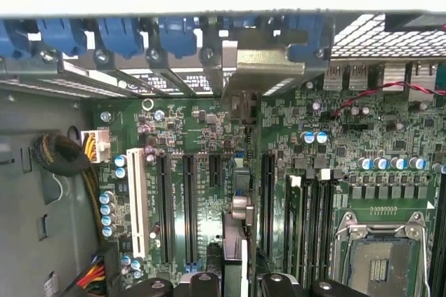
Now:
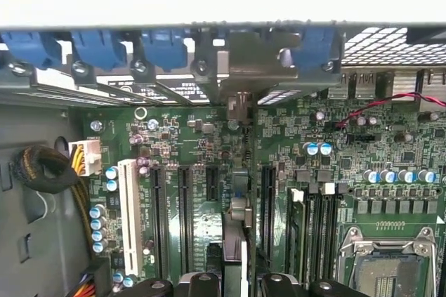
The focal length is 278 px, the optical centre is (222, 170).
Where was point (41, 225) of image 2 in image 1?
[56, 206]
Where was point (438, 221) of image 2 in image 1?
[428, 206]
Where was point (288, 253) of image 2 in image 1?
[286, 236]
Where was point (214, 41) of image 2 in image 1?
[220, 31]
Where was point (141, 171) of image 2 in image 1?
[148, 159]
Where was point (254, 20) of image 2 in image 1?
[255, 8]
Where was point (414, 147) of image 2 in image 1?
[405, 136]
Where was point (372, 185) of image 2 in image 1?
[366, 171]
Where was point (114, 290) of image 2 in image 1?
[123, 272]
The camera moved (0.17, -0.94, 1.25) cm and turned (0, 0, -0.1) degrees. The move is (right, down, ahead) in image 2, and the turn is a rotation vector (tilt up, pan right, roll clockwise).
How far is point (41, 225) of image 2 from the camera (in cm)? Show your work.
Match in image 1: (56, 206)
Lens distortion: small
Corrected for the turn = (56, 206) rotated by (0, 0, 0.1) degrees = (56, 206)
Disparity in y = 206 - 225 = -19 px
Pixels from centre = 206 - 170 = 36 px
Depth = (focal length · move down - pixels from centre · move ahead) / disparity = (278 · (-0.94) - 36 · 1.25) / (-19) = (-261.32 - 45) / (-19) = -306.32 / (-19) = 16.1 cm
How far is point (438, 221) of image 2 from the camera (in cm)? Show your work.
Match in image 1: (428, 206)
Lens distortion: small
Corrected for the turn = (428, 206) rotated by (0, 0, 0.1) degrees = (428, 206)
Disparity in y = 206 - 221 = -15 px
Pixels from centre = 206 - 170 = 36 px
Depth = (focal length · move down - pixels from centre · move ahead) / disparity = (278 · (-0.94) - 36 · 1.25) / (-15) = (-261.32 - 45) / (-15) = -306.32 / (-15) = 20.4 cm
